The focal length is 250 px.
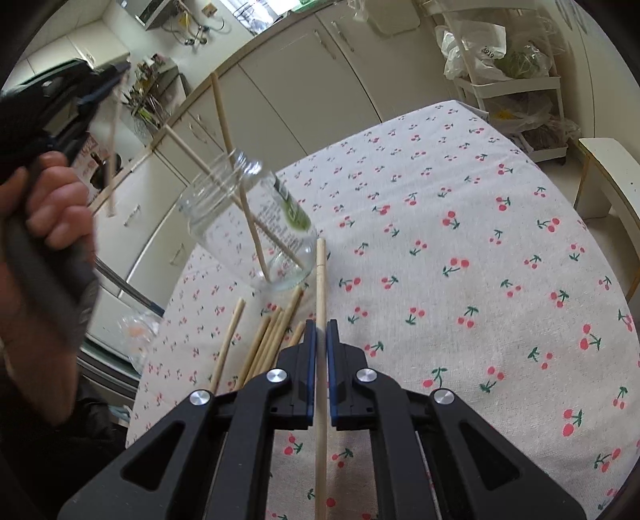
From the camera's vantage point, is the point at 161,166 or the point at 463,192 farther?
the point at 161,166

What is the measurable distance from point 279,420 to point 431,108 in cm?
39.4

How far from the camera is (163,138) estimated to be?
100.6cm

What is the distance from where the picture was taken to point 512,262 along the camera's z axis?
12.0 centimetres

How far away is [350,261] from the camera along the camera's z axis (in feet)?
0.65

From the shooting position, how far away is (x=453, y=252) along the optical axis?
15.0 cm

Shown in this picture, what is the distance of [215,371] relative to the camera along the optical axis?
0.20 meters

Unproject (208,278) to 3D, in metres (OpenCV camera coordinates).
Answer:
(-0.159, 0.015, 0.320)

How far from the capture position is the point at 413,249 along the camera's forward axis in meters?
0.17

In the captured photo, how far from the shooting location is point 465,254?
0.472 ft

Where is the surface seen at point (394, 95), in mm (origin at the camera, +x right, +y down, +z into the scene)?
(273, -651, 729)

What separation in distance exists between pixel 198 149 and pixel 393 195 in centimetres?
124.1

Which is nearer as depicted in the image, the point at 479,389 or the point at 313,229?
the point at 479,389

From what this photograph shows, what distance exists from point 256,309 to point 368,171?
194 millimetres

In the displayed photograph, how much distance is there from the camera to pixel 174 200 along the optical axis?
1195 mm

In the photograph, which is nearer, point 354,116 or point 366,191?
point 366,191

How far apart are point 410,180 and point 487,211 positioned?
0.292 feet

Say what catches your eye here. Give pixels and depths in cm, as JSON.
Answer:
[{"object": "cherry-print tablecloth", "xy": [459, 255], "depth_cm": 14.6}]
